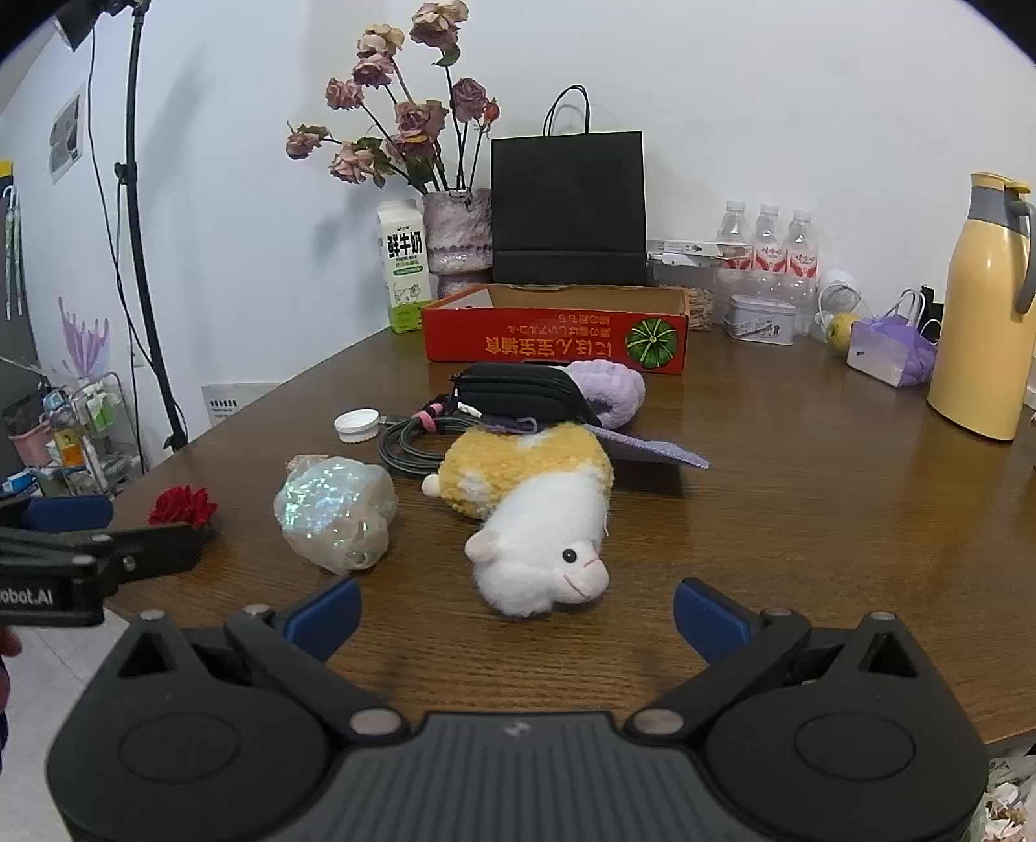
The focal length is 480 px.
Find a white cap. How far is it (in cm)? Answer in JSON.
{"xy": [356, 425], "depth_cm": 39.6}
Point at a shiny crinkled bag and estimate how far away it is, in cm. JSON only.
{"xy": [337, 511], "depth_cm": 22.9}
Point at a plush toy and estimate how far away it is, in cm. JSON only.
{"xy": [531, 511], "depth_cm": 22.0}
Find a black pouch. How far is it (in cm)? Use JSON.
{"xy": [518, 388], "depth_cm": 25.9}
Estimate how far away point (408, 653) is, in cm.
20.3
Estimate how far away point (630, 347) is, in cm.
51.9
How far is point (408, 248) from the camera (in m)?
0.729
